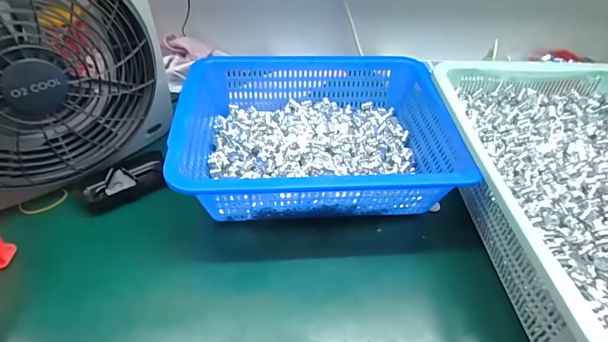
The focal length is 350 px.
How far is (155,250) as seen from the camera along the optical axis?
0.425 meters

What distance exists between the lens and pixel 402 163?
1.576ft

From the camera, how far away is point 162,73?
0.478 meters

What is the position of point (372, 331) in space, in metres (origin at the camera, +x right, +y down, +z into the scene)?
(0.070, 0.162, 0.356)

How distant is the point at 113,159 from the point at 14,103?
142 mm

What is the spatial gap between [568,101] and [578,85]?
0.093ft

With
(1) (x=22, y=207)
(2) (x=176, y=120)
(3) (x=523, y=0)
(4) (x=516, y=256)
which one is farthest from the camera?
(3) (x=523, y=0)

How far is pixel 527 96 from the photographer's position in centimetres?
52.5

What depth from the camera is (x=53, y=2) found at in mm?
368

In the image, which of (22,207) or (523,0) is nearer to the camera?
(22,207)

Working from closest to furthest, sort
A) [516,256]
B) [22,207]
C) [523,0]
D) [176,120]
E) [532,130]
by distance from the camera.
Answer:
1. [516,256]
2. [176,120]
3. [22,207]
4. [532,130]
5. [523,0]

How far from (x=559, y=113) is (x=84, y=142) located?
69.3 centimetres

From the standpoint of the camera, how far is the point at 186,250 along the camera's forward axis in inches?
16.71

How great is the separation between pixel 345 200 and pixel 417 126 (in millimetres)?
193

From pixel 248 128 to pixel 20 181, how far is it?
27.9cm

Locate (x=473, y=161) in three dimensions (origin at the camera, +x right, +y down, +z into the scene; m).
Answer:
(0.190, -0.011, 0.394)

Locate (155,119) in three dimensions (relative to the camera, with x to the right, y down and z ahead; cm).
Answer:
(-21.3, -7.3, 50.4)

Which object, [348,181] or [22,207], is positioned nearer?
[348,181]

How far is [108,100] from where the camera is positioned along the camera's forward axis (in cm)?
46.7

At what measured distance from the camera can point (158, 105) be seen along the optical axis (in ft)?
1.633

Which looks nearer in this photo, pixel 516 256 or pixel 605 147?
pixel 516 256

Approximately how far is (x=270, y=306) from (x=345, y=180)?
155 millimetres

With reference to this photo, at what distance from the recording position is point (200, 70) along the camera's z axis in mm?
490
